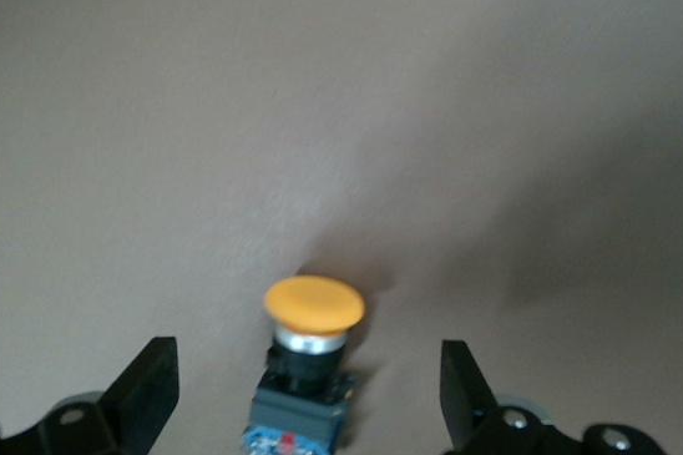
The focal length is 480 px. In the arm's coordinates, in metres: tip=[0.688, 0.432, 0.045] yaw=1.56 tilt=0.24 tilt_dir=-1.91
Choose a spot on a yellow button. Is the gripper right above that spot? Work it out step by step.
Yellow button: pixel (312, 304)
Where the gripper would land: (326, 336)
Error right in the picture ≈ -0.006 m
Error up in the picture ≈ 0.011 m
Picture right, in the arm's axes = (cos(yaw), sin(yaw)) = (cos(1.56), sin(1.56)) = (0.011, 1.000)
Picture up, in the arm's axes = (-sin(yaw), cos(yaw)) = (-1.000, 0.011)
Move = error right · picture right + error up · picture up = -0.006 · (0.011, 1.000) + 0.011 · (-1.000, 0.011) = (-0.011, -0.006) m
Target = tip + move = (0.688, 0.432) + (-0.011, -0.006) = (0.677, 0.426) m
Distance to move = √((-0.011)² + (-0.006)²) = 0.013 m
Lined up (within 0.02 m)? 0.013 < 0.02, so yes
